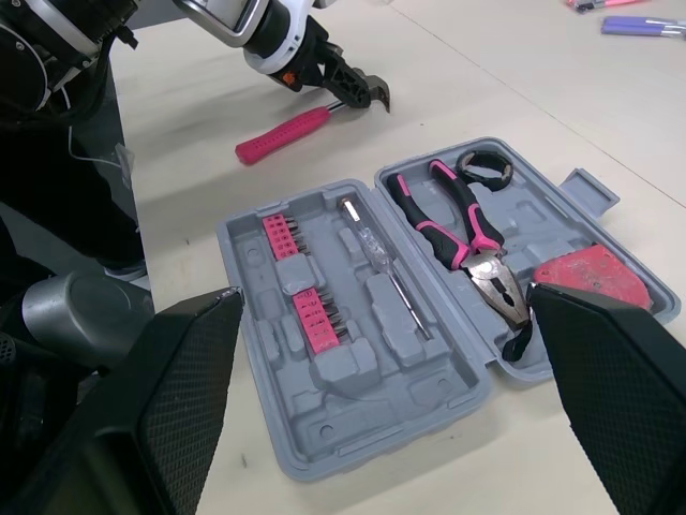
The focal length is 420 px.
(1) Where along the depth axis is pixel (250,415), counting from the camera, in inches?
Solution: Close to 9.5 in.
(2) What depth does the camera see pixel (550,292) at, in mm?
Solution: I'd estimate 85 mm.
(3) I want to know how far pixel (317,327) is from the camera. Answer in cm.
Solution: It's roughly 25.4 cm from the lens.
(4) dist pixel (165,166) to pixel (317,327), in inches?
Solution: 9.8 in
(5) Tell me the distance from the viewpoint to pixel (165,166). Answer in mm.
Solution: It's roughly 402 mm from the lens.
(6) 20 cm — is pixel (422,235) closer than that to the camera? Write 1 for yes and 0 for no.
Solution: 0
